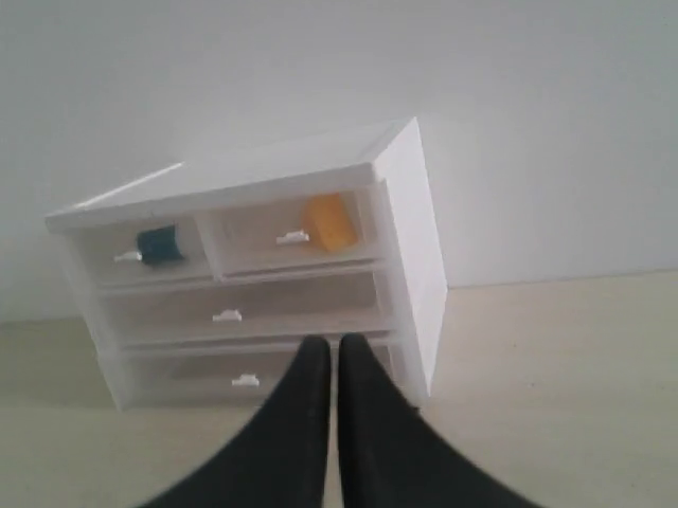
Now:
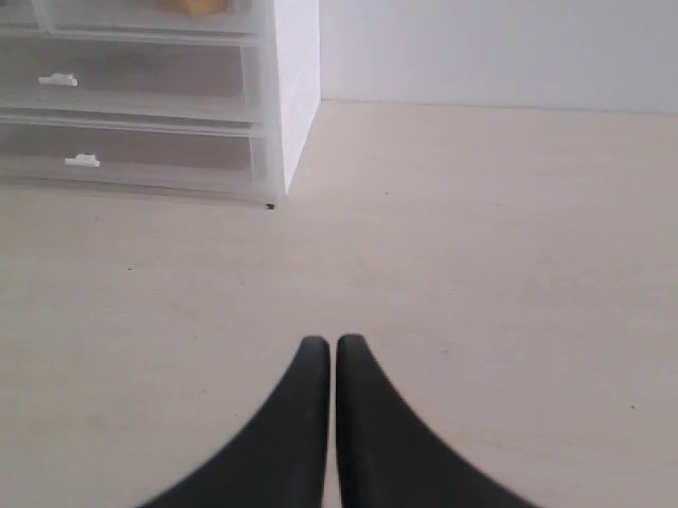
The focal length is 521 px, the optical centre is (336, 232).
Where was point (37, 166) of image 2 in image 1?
[208, 390]
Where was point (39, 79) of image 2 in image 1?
[213, 318]
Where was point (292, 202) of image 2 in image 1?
[437, 403]
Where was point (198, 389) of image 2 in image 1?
out of view
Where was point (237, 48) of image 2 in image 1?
[370, 272]
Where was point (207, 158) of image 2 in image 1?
hidden
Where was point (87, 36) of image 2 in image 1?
[248, 279]
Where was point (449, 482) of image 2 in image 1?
on the gripper
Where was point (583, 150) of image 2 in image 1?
out of view
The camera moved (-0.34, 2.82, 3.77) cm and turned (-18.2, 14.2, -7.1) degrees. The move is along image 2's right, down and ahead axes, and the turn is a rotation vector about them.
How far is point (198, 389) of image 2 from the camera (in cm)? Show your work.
Match in image 1: out of view, so can't triangulate
Estimated depth ≈ 31.7 cm
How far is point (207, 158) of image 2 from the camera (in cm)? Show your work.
Match in image 1: hidden, so can't triangulate
Estimated depth ≈ 47.0 cm
